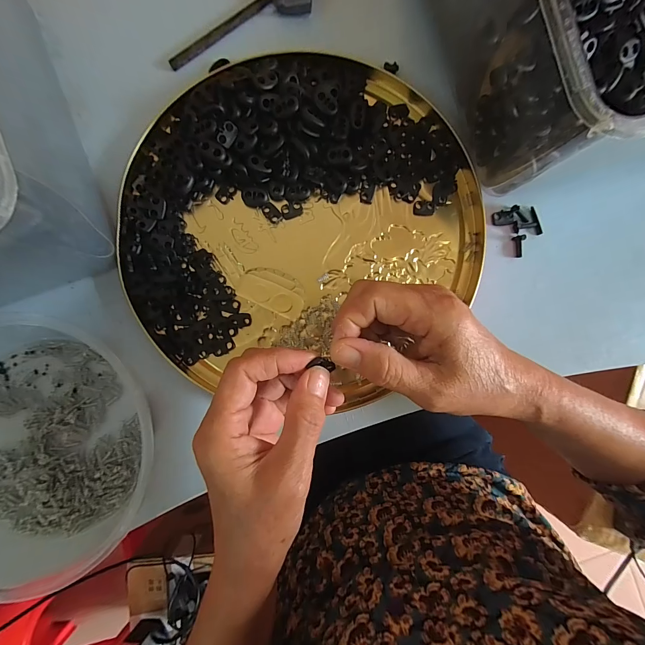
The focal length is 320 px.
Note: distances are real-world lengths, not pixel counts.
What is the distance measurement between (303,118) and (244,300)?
0.151 m

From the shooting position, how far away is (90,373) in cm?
26.5

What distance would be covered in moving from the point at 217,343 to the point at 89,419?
0.391ft

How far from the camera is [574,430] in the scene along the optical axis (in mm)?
206

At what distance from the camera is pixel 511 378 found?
18.9cm

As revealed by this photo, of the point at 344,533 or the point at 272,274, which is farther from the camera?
the point at 344,533

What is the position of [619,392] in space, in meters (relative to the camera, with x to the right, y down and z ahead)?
(0.488, 0.115, 0.526)

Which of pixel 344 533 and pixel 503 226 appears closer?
pixel 503 226

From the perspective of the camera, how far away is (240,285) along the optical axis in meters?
0.274

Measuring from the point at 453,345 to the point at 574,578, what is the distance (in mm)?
260

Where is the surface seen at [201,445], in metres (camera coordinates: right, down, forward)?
(-0.064, 0.065, 0.169)

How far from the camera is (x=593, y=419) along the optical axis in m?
0.205

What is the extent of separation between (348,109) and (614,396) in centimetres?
61.6

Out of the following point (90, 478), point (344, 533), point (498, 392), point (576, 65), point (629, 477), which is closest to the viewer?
point (576, 65)

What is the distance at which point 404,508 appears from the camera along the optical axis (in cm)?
32.3

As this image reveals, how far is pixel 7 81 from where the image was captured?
0.185 meters

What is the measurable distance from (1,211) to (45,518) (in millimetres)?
239

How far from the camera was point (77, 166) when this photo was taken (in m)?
0.242

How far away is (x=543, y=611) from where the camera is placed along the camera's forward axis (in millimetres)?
187

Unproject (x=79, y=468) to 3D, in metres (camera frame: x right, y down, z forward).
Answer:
(-0.194, 0.117, 0.255)

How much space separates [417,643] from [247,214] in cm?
32.8

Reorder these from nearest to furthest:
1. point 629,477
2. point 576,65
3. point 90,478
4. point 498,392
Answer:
point 576,65, point 498,392, point 629,477, point 90,478

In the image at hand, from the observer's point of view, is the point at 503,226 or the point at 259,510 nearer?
the point at 259,510
